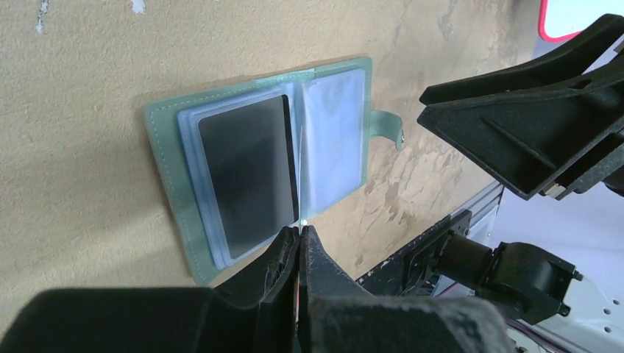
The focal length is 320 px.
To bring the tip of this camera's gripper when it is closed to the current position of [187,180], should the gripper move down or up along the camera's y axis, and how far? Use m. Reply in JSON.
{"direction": "up", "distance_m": 0.024}

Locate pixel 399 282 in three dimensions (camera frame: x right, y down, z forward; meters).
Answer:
(0.105, 0.130, 0.401)

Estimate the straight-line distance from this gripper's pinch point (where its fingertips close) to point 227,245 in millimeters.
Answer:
55

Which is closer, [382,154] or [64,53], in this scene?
[64,53]

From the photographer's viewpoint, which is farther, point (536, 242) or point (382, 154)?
point (536, 242)

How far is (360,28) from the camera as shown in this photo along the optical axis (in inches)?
8.45

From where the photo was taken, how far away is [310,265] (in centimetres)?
9.2

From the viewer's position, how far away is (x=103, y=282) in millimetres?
144

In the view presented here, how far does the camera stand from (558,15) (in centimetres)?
37.2

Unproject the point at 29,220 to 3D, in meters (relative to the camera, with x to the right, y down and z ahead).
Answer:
(-0.109, 0.015, 0.118)

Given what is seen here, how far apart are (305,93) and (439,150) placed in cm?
24.6

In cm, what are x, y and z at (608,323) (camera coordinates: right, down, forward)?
(30.1, 14.9, 32.4)

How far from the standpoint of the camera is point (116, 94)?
4.95 inches

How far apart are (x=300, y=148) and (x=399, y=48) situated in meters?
0.130

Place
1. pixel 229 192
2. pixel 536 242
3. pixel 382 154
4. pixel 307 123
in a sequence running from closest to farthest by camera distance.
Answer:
pixel 229 192, pixel 307 123, pixel 382 154, pixel 536 242

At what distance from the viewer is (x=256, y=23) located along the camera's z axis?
0.159m

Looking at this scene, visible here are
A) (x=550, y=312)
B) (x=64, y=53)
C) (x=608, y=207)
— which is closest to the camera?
(x=64, y=53)

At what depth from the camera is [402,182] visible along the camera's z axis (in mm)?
333

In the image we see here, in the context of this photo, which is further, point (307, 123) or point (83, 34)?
point (307, 123)

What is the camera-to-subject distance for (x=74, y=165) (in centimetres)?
12.3

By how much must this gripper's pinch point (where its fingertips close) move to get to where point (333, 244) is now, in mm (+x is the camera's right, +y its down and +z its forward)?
(22, 31, 126)

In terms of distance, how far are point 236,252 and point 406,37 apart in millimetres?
212

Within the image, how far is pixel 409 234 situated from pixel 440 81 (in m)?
0.183

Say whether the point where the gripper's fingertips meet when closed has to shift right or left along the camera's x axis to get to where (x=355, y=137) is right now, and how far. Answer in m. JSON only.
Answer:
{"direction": "right", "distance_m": 0.036}

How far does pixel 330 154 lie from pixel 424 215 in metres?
0.237

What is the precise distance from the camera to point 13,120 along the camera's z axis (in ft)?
0.351

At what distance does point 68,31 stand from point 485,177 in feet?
1.957
